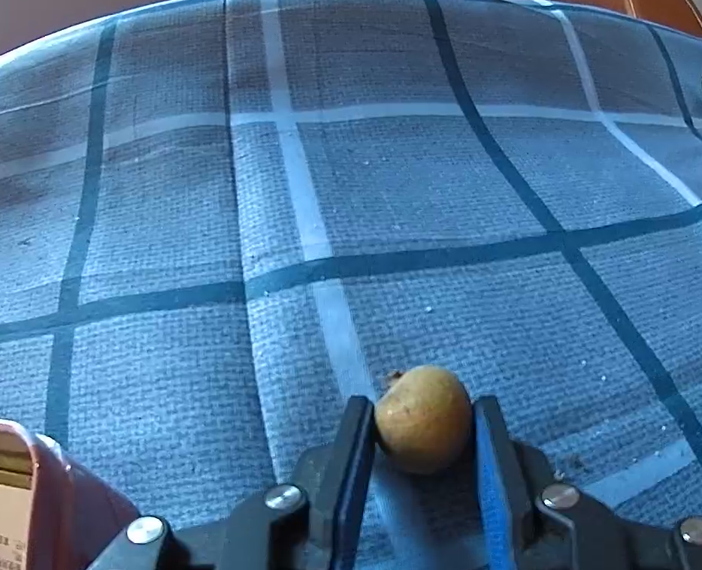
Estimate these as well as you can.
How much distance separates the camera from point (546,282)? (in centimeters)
16.5
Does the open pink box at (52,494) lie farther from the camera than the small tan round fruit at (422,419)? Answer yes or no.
no
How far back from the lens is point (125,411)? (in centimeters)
13.1
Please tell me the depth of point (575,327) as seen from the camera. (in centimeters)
15.2
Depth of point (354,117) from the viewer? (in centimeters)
22.9
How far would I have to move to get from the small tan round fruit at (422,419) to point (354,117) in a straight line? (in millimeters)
173
